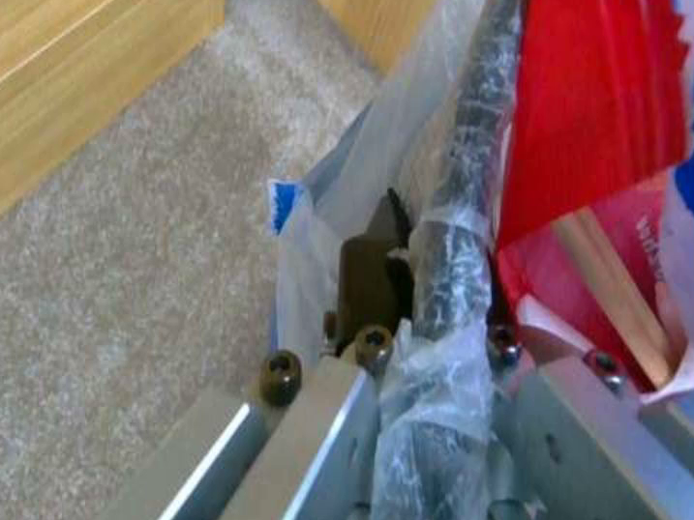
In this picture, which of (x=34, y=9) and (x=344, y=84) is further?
(x=344, y=84)

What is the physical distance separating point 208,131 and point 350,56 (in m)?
0.156

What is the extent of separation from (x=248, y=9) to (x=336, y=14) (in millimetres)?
88

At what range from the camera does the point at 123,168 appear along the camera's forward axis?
0.383m

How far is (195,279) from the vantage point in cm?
37.5

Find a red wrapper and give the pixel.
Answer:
[596, 73]

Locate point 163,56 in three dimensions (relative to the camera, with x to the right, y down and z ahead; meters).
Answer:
(-0.157, -0.130, 0.399)

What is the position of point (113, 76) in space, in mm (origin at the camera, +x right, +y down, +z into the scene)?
(-181, -106, 364)

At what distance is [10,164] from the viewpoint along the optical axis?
32.9cm

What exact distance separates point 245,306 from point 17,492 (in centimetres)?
17.0

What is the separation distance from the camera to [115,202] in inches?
14.77

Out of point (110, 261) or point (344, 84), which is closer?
point (110, 261)

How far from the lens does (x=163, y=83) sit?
0.413 m

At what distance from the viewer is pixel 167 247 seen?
0.376m

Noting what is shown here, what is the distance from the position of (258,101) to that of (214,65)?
0.156ft

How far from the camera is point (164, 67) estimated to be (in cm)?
40.8

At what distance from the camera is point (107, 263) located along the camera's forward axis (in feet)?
1.186

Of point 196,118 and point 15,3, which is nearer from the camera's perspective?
point 15,3
